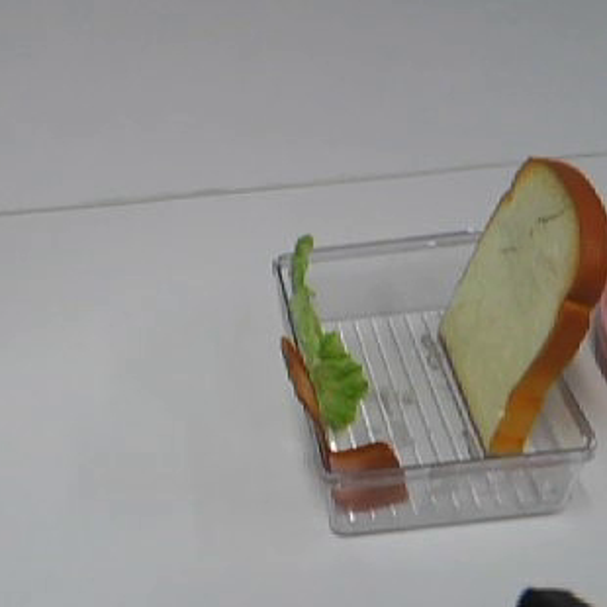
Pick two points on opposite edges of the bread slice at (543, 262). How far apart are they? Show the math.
True size ≈ 13.8 cm
Edge pixels: (471, 414), (584, 177)
Size in the image = √((584 - 471)² + (414 - 177)²) = 263 px
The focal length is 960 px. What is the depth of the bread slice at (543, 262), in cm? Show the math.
Depth = focal length × true size / size in the image = 960 × 13.8 / 263 = 50.4 cm
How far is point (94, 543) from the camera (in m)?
0.503
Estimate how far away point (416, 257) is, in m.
0.599
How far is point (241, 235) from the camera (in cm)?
70.1
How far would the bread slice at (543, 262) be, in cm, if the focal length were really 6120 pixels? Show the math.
Depth = focal length × true size / size in the image = 6120 × 13.8 / 263 = 321.1 cm
